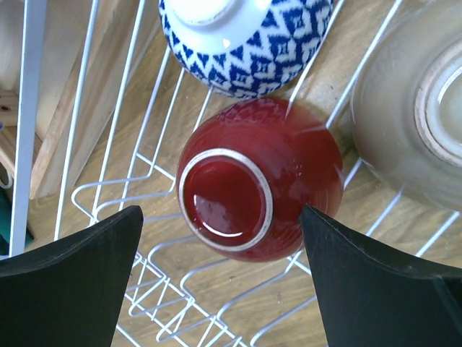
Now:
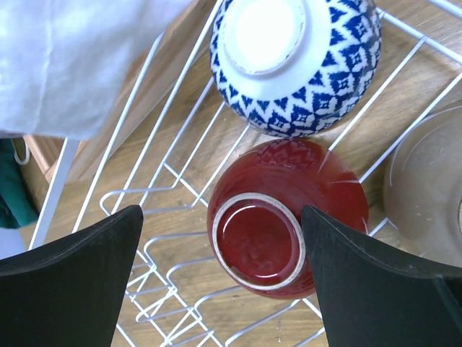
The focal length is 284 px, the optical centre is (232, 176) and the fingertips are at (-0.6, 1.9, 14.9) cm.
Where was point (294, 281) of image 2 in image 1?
[268, 235]
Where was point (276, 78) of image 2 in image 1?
[227, 25]
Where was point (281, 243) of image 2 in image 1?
[249, 197]
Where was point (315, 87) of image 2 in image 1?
[269, 29]
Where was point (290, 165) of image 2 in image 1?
[255, 120]
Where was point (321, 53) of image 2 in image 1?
out of view
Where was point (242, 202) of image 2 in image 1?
[204, 161]
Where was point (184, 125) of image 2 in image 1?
[147, 111]
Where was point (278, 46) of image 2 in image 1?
out of view
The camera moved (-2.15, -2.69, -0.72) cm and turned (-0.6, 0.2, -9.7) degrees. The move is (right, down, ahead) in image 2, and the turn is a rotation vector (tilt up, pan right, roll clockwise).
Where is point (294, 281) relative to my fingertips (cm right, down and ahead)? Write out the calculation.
In image 1: (268, 235)
Lens distortion: small
With the camera's turn undone = (268, 235) rotated by (0.6, -0.2, 9.7) degrees = (257, 237)
Shift in y = 237 − 281 = -44 px
Pixels from centre = 237 − 176 = 61 px
Depth = (focal length × move down − pixels from centre × move ahead) ÷ shift = (284 × (-2.69) − 61 × (-0.72)) ÷ (-44) = (-763.96 − (-43.92)) ÷ (-44) = -720.04 ÷ (-44) = 16.4 cm
Right of the camera = (x − centre x) × depth ÷ focal length = (294 − 232) × 16.4 ÷ 284 = 3.6 cm
Down from the camera = (y − centre y) × depth ÷ focal length = (281 − 176) × 16.4 ÷ 284 = 6.1 cm
From the fingertips = (right, down, depth) − fingertips = (3.6, 6.1, 16.4) − (-0.6, 1.9, 14.9) = (4.2, 4.2, 1.5) cm
Between the fingers? no
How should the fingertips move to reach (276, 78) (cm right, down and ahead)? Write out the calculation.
In image 1: (227, 25)
Lens distortion: small
With the camera's turn undone = (227, 25) rotated by (0.6, -0.2, 9.7) degrees = (252, 22)
Shift in y = 22 − 78 = -56 px
Pixels from centre = 22 − 176 = -154 px
Depth = (focal length × move down − pixels from centre × move ahead) ÷ shift = (284 × (-2.69) − (-154) × (-0.72)) ÷ (-56) = (-763.96 − 110.88) ÷ (-56) = -874.84 ÷ (-56) = 15.6 cm
Right of the camera = (x − centre x) × depth ÷ focal length = (276 − 232) × 15.6 ÷ 284 = 2.4 cm
Down from the camera = (y − centre y) × depth ÷ focal length = (78 − 176) × 15.6 ÷ 284 = -5.4 cm
From the fingertips = (right, down, depth) − fingertips = (2.4, -5.4, 15.6) − (-0.6, 1.9, 14.9) = (3.0, -7.3, 0.7) cm
Between the fingers? no
